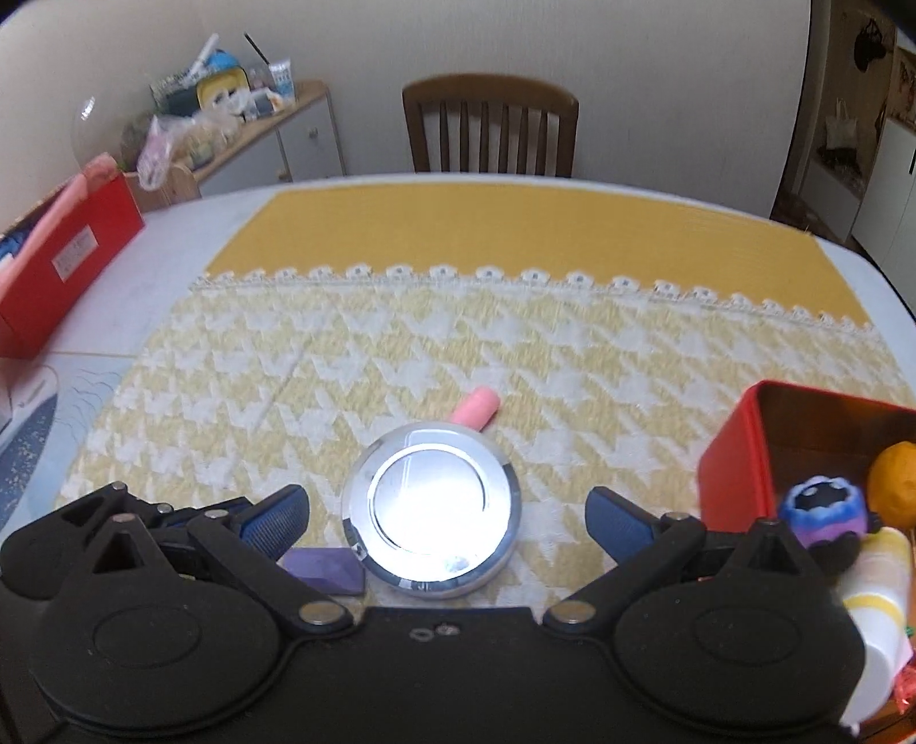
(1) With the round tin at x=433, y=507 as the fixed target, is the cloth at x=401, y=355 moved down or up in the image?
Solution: down
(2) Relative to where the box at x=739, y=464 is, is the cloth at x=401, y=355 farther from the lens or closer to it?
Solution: farther
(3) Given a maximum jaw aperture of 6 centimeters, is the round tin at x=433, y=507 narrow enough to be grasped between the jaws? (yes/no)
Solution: no
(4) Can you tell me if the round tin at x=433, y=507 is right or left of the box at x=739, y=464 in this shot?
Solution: left
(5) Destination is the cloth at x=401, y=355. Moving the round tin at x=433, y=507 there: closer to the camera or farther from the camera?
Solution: farther
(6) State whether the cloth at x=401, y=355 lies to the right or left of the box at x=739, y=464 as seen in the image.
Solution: left
